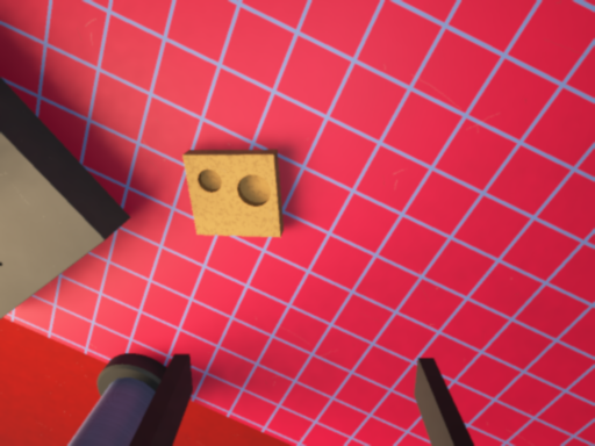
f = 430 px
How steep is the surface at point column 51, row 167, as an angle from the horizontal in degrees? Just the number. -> 90
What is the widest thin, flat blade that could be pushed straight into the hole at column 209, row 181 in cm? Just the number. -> 2.0
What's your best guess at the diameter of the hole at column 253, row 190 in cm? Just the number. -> 2.8
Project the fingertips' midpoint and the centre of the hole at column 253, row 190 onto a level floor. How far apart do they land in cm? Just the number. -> 8.1
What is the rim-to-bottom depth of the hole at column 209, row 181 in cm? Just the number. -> 0.7
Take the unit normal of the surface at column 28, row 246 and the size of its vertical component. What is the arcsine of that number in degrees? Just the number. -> 90
